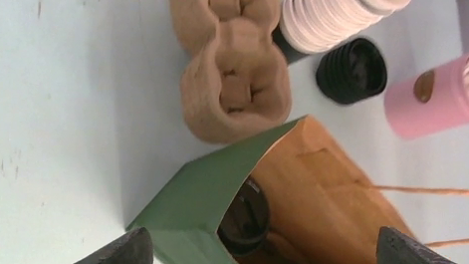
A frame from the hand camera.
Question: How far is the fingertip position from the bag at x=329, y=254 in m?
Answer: 0.327

